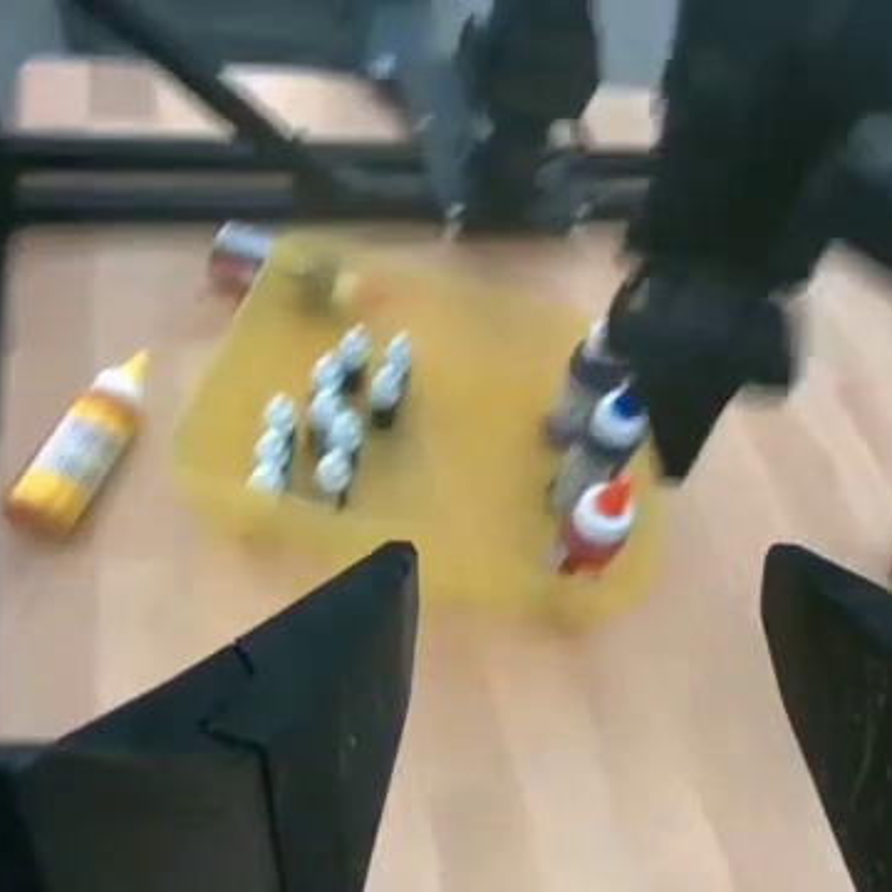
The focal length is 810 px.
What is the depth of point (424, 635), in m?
0.435
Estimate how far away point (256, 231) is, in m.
0.579
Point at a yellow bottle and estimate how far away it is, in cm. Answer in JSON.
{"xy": [53, 491], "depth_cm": 40.2}
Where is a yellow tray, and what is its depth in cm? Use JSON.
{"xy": [457, 469], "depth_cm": 50.1}
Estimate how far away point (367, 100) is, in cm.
70.2
